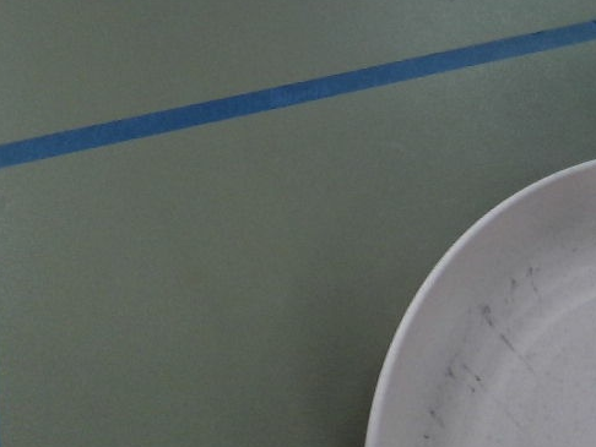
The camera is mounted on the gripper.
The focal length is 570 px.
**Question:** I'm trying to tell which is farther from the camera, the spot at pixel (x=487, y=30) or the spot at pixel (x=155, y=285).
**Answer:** The spot at pixel (x=487, y=30), it's more distant.

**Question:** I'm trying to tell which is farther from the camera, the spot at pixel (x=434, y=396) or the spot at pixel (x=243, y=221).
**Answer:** The spot at pixel (x=243, y=221), it's more distant.

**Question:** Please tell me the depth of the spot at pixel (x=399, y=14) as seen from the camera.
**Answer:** Roughly 24.5 cm from the viewpoint.

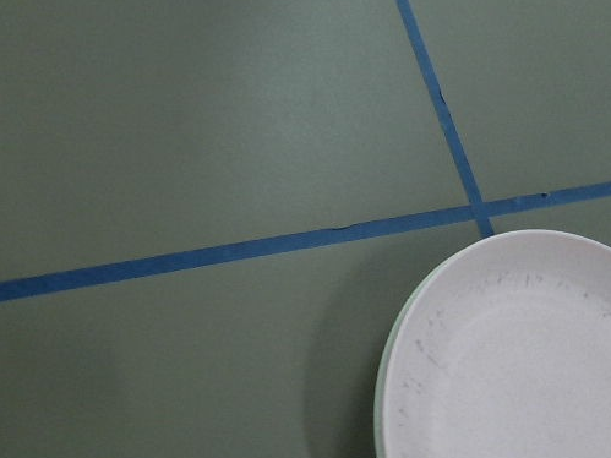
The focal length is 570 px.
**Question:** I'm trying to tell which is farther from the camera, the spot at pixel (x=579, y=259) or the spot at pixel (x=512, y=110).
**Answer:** The spot at pixel (x=512, y=110), it's more distant.

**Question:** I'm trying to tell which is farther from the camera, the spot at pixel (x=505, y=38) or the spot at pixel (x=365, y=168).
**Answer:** The spot at pixel (x=505, y=38), it's more distant.

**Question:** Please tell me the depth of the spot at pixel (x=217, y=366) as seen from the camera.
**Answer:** Roughly 29.6 cm from the viewpoint.

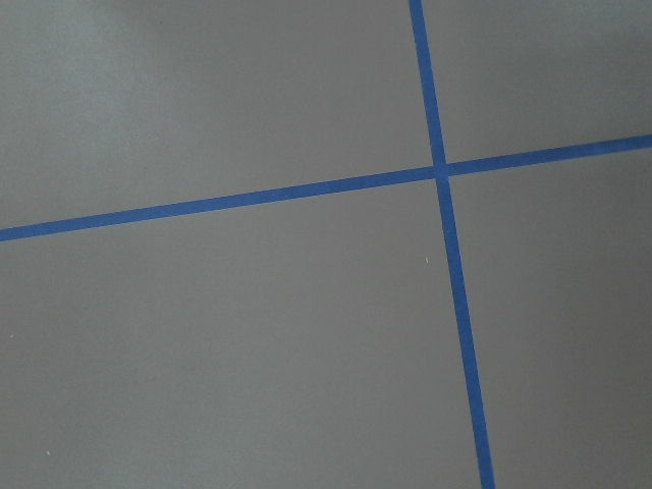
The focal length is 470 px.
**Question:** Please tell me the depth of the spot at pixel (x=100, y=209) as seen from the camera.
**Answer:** Roughly 38.9 cm from the viewpoint.

